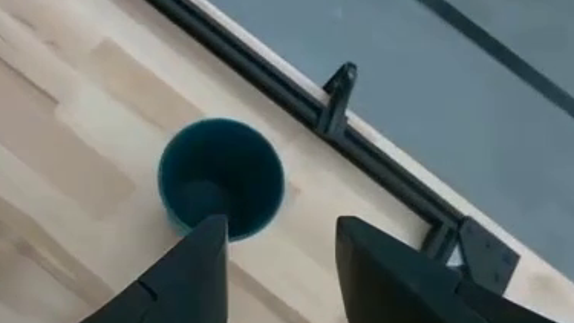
the dark teal cup L/R of the gripper:
Left.
the dark teal cup depth along approach from the jaw tips:
0.28 meters.
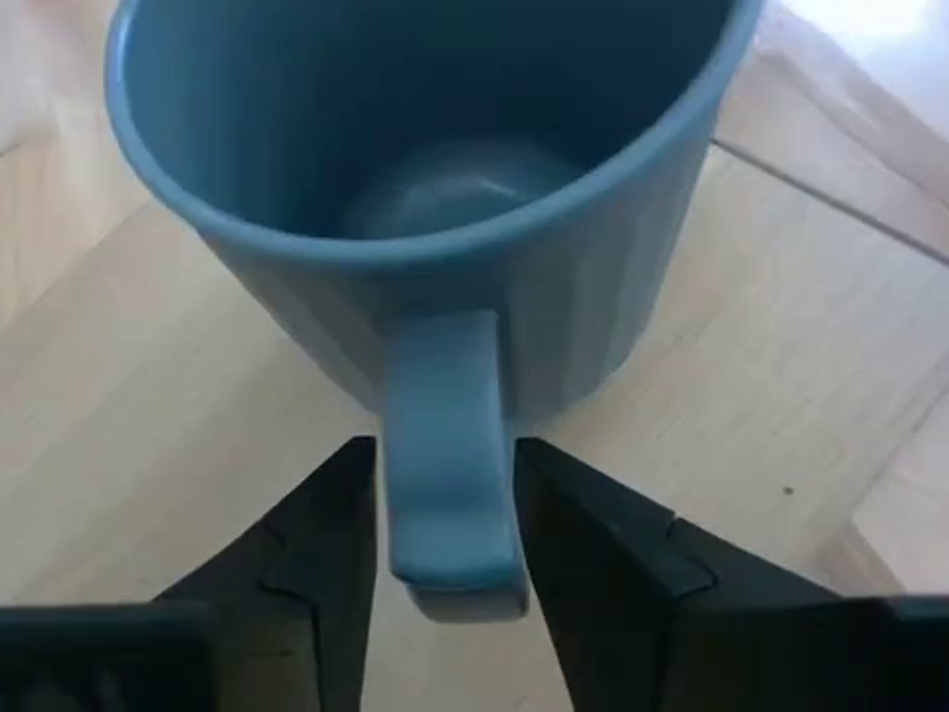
the blue-grey mug depth along approach from the jaw tips:
0.06 meters.
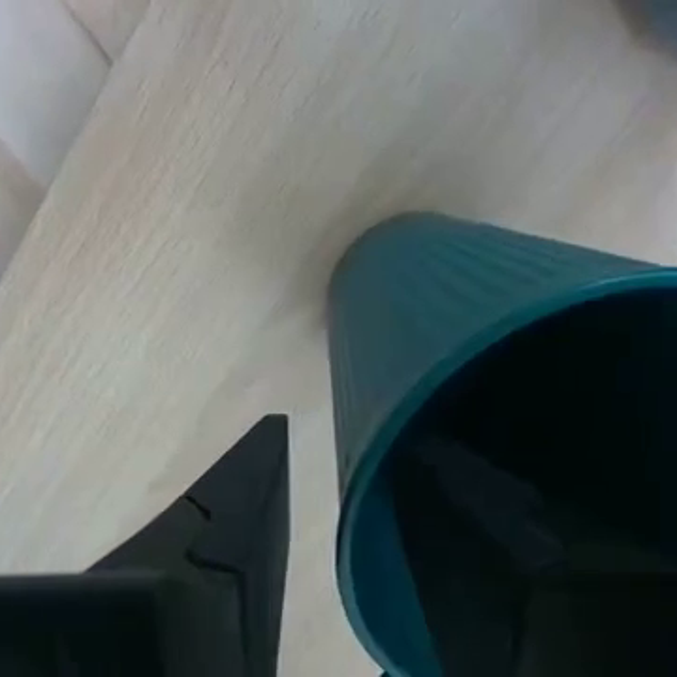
the dark teal-green cup depth along approach from the jaw tips:
0.02 meters.
